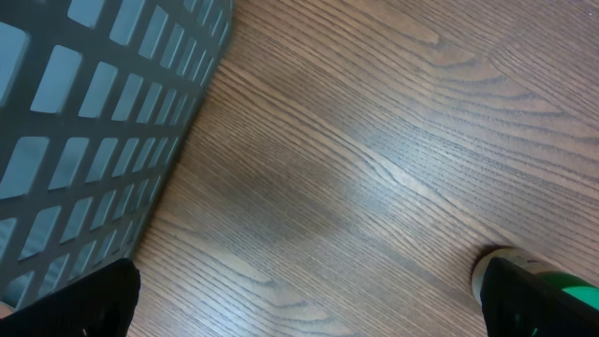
camera depth of pixel (41, 202): 130 mm
pixel (313, 218) depth estimate: 300 mm
measured distance pixel (319, 106) to pixel (313, 218): 109 mm
depth at pixel (239, 296): 311 mm
